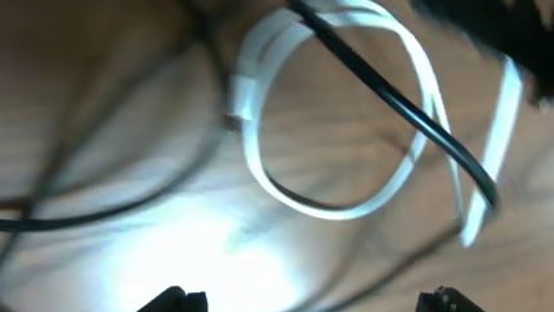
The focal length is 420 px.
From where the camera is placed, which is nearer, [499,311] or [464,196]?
[464,196]

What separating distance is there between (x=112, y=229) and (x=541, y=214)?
23.8 centimetres

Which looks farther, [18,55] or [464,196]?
[464,196]

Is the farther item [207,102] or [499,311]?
[499,311]

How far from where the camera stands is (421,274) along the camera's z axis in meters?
0.23

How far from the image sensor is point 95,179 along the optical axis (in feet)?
0.56

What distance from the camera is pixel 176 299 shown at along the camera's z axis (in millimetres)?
89

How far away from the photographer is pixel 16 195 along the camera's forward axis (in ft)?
0.54

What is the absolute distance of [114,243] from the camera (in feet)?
0.58

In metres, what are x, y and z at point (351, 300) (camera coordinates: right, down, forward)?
(0.039, 0.075, 0.215)

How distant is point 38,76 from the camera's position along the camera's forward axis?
160mm

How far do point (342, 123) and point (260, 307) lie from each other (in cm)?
9.5

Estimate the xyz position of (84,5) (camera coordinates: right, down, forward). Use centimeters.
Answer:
(-7.0, -5.4, 16.0)

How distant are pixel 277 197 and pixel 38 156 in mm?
95

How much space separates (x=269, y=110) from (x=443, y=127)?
94 millimetres

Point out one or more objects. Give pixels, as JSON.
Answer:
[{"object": "black strand", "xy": [389, 92]}]

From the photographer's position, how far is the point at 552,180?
242mm

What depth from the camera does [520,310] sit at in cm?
25.3
